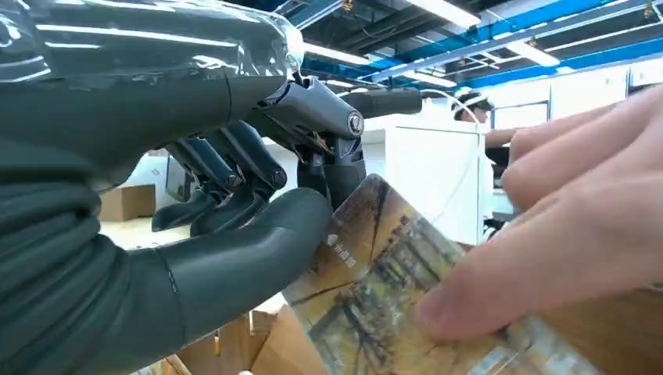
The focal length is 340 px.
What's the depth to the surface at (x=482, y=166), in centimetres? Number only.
51.4

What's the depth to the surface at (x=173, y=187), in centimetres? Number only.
137.3

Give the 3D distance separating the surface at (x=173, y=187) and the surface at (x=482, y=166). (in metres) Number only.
1.243

